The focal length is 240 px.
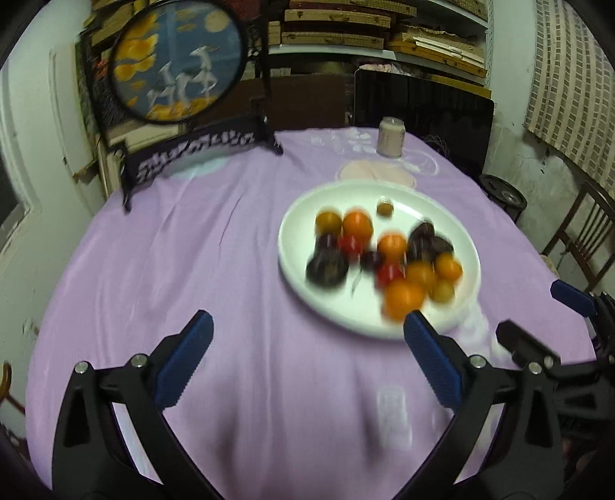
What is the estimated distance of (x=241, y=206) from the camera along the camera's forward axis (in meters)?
0.368

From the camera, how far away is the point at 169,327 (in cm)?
21.2

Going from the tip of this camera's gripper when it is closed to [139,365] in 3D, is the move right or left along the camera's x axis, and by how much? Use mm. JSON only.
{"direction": "left", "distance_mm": 59}

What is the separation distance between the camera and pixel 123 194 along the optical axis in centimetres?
38.3

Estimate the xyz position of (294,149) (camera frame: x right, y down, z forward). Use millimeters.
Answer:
(-32, -228, 541)

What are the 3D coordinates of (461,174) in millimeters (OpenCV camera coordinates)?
(372, -168, 464)

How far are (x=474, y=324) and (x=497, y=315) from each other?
4.4 centimetres

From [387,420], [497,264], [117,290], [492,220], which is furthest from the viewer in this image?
[492,220]

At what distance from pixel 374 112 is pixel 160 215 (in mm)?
1098

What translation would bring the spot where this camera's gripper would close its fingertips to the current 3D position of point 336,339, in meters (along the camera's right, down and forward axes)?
(0.029, 0.058, 0.087)

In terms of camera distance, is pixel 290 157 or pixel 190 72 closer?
pixel 190 72

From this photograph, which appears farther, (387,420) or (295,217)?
(295,217)

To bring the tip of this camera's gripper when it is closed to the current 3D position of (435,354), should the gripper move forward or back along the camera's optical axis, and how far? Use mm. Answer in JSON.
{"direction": "back", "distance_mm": 53}

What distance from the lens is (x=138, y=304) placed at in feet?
0.759

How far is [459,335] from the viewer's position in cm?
20.7

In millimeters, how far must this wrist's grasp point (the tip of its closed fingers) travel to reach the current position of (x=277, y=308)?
120

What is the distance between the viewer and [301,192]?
1.315ft

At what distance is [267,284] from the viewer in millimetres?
263

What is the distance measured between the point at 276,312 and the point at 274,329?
20 millimetres

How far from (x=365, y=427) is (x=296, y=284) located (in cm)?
15.0

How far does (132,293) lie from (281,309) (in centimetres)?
20.2

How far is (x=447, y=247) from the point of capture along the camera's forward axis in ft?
0.870

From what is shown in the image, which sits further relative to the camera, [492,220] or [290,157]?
[290,157]

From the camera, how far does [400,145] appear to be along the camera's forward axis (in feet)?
1.650

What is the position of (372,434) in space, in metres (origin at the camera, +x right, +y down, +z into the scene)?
(0.055, 0.161, 0.146)

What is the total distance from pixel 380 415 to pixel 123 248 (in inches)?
16.54

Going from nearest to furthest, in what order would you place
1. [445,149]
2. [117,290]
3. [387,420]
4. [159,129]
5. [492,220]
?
[387,420] < [117,290] < [492,220] < [159,129] < [445,149]
